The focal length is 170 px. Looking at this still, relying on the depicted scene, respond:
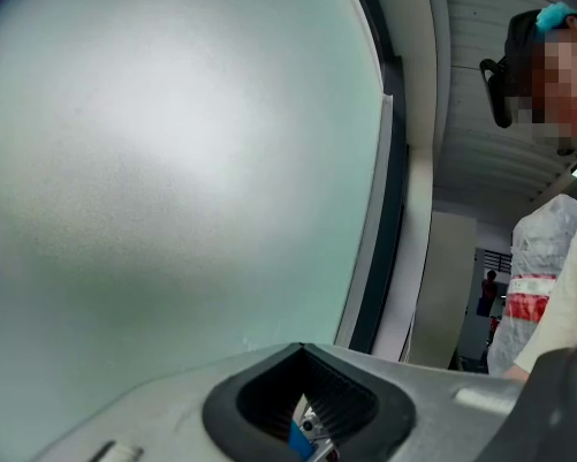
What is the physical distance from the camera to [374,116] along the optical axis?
60.7 centimetres

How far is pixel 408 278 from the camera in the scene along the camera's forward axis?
1.18m

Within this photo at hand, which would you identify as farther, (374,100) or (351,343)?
(374,100)

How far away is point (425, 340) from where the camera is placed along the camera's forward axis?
37.67 inches

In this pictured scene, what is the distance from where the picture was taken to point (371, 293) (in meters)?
0.52

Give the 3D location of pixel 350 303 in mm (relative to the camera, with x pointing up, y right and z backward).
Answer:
(-241, 208, -524)

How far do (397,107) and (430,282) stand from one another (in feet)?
4.09

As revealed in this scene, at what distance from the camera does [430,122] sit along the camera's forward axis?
3.743 ft

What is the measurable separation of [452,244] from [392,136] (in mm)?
1088

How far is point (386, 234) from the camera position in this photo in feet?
1.85

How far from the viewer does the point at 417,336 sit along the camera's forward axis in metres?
1.00

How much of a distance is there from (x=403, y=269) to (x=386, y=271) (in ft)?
3.01

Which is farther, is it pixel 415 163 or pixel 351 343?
pixel 415 163

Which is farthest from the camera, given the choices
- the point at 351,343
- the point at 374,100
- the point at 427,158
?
the point at 427,158

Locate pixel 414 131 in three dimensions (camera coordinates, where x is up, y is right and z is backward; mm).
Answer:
(964, 1134, -1306)

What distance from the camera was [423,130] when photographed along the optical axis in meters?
1.25

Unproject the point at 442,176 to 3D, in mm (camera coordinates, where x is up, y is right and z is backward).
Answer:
(835, 2120, -1900)

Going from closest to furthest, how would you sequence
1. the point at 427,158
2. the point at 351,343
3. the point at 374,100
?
the point at 351,343, the point at 374,100, the point at 427,158

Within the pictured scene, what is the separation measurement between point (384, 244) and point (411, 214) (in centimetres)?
107.4

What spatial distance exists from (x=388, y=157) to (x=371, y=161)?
11.0 centimetres

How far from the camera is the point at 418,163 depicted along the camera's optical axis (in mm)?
1408

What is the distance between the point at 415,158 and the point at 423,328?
1.57 meters

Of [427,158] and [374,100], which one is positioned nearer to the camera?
[374,100]
